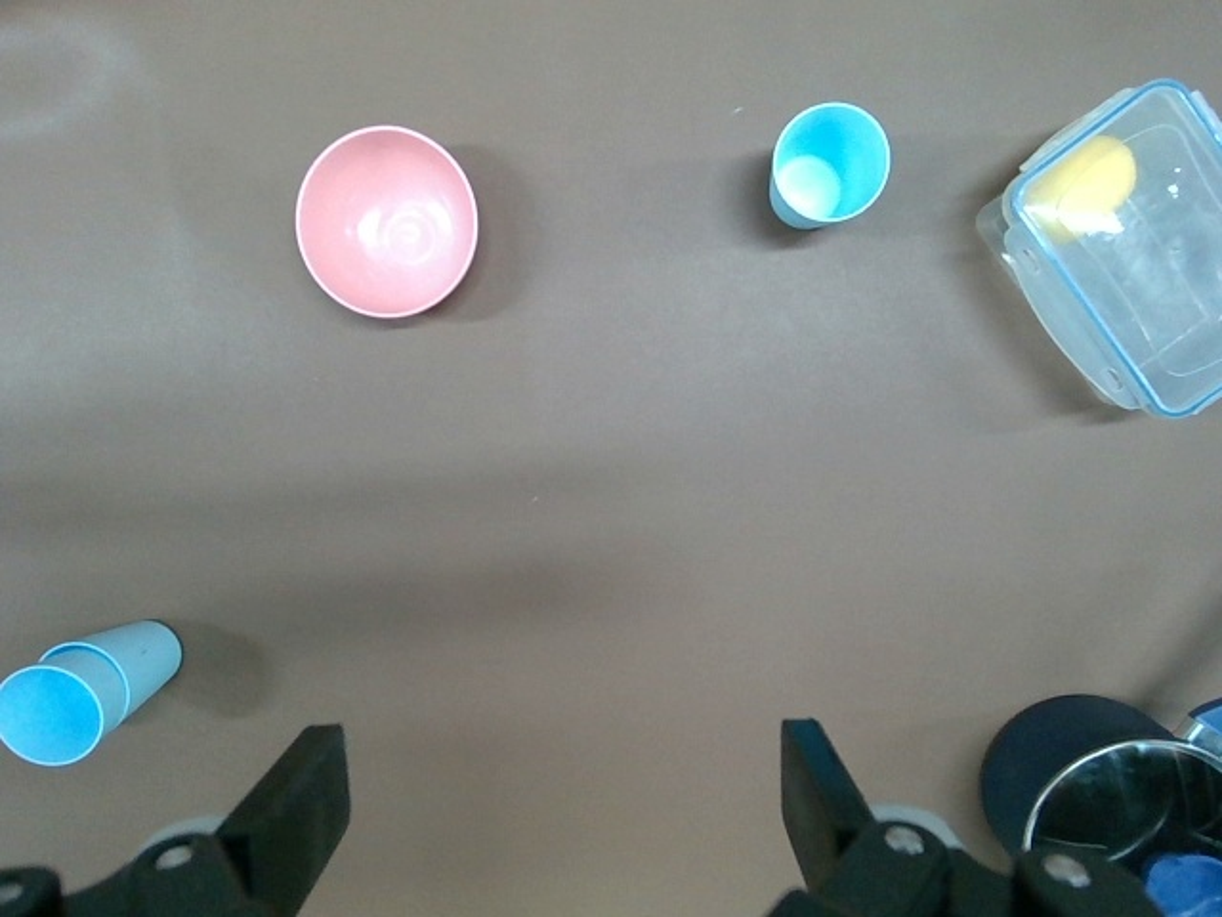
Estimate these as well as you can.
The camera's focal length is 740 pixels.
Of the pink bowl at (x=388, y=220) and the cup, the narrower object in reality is the cup.
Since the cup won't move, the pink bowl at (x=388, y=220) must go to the right in the image to meet it.
